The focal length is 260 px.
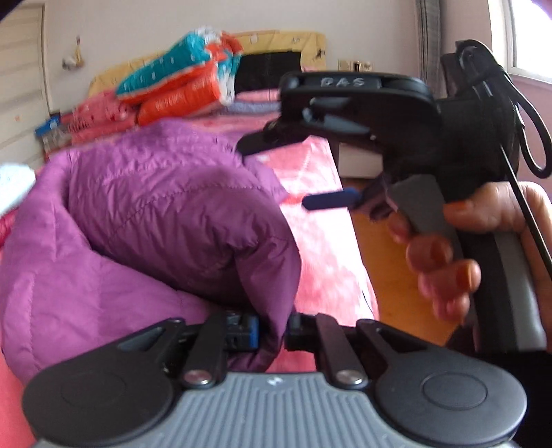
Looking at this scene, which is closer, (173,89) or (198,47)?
(198,47)

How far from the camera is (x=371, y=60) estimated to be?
1287 mm

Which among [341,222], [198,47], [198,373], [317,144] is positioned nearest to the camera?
[198,373]

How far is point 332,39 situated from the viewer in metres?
1.243

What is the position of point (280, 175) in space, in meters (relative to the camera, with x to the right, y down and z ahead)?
(0.011, -0.124, 0.470)

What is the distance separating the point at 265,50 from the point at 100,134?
1157 millimetres

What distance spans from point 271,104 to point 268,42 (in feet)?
1.806

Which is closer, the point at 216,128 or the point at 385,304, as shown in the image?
the point at 385,304

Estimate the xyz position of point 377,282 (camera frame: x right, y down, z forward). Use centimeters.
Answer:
(38.5, 15.0, 90.0)

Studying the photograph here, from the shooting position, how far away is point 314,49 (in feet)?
4.061

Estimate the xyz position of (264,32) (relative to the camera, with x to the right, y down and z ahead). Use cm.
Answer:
(-6.5, -134.8, 123.9)

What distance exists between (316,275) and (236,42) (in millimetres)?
1523

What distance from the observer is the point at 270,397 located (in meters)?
0.054

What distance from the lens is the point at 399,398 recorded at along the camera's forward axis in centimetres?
4.8

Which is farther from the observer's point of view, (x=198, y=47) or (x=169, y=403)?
(x=198, y=47)

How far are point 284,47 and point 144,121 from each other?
95.0cm

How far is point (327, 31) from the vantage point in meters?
1.210

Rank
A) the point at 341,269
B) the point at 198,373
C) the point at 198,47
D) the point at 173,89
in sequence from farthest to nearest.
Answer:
1. the point at 173,89
2. the point at 198,47
3. the point at 341,269
4. the point at 198,373

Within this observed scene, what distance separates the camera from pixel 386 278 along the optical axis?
90.9cm

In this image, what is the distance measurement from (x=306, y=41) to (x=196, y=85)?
77.9 cm

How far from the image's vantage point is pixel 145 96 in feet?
3.599

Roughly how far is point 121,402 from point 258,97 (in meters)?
1.363

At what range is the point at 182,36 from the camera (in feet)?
4.264
